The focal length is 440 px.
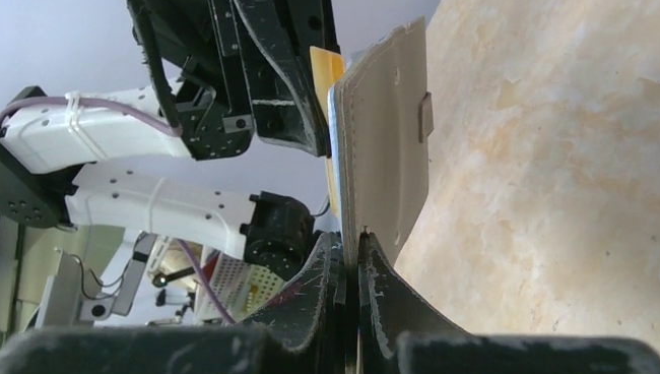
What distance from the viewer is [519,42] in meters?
0.375

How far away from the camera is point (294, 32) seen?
0.240m

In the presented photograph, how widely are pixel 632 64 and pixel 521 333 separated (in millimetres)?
173

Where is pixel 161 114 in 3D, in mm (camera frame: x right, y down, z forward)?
(-145, -63, 391)

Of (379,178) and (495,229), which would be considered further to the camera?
(495,229)

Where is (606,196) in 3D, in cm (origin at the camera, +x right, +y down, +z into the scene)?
(15.3, 0.5, 22.9)

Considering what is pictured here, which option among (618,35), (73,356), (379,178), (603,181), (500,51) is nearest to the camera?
(73,356)

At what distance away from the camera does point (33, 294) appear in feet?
14.258

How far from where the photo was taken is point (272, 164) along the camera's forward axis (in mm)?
851

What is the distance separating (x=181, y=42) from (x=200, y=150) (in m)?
0.103

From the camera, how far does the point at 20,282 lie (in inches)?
168.35

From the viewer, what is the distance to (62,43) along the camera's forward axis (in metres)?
0.723

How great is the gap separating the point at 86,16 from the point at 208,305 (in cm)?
63.5

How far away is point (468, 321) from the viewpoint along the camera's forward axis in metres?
0.315

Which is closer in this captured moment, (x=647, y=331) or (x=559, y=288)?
(x=647, y=331)

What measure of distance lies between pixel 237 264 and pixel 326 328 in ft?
3.039

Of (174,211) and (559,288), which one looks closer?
(559,288)

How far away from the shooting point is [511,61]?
377 mm

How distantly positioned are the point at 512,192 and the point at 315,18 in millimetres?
187

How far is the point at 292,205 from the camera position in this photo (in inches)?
21.26

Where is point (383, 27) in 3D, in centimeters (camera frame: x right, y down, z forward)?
(8.7, -25.7, 70.0)

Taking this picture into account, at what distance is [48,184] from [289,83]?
1.202 feet

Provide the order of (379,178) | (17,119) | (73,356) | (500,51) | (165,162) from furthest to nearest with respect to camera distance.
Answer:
(165,162) → (17,119) → (500,51) → (379,178) → (73,356)
